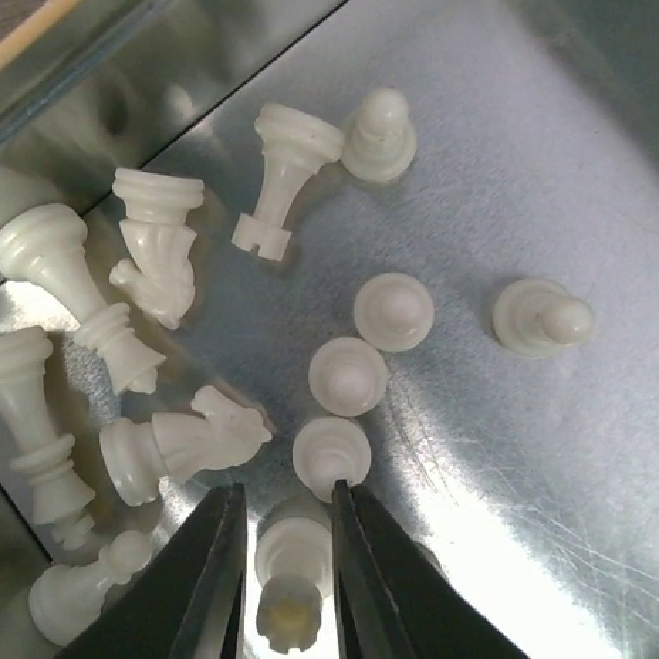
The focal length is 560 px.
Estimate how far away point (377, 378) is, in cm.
11.2
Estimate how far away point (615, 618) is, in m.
0.110
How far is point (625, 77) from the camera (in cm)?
11.1
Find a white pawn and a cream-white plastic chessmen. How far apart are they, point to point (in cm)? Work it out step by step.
White pawn: pixel (66, 598), depth ~ 11.0 cm
Cream-white plastic chessmen: pixel (303, 144), depth ~ 10.2 cm
Offset across the image ~ 10.0 cm
Depth offset = 11.0 - 10.2 = 0.8 cm
Total distance = sqrt(offset across the image**2 + depth offset**2) = sqrt(10.0**2 + 0.8**2) = 10.0 cm
